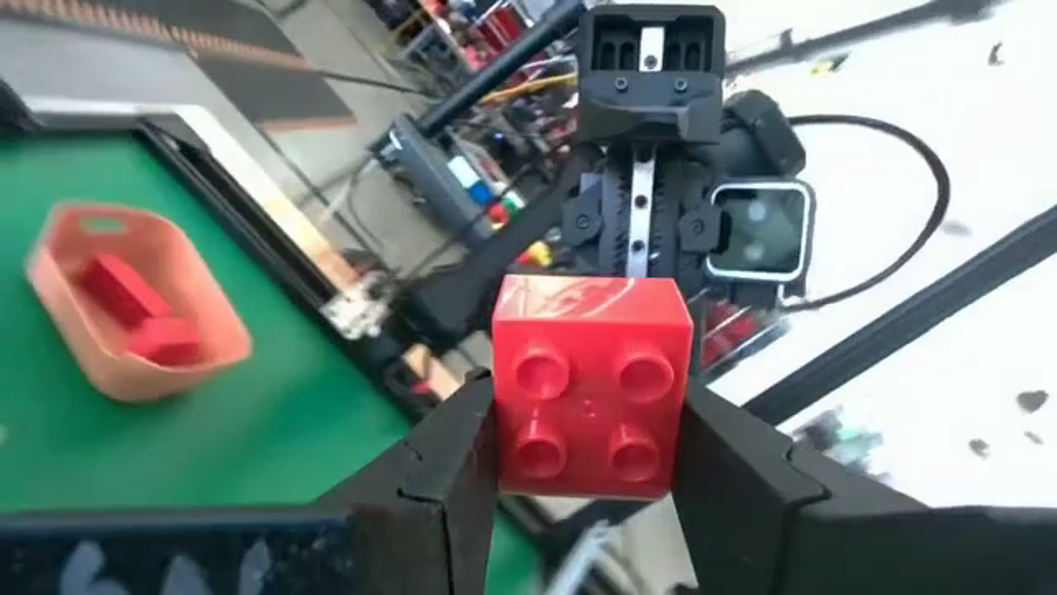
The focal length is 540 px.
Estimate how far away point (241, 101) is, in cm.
268.8
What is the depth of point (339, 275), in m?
0.780
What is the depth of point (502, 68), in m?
1.076
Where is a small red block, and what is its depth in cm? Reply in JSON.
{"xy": [162, 341], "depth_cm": 39.6}
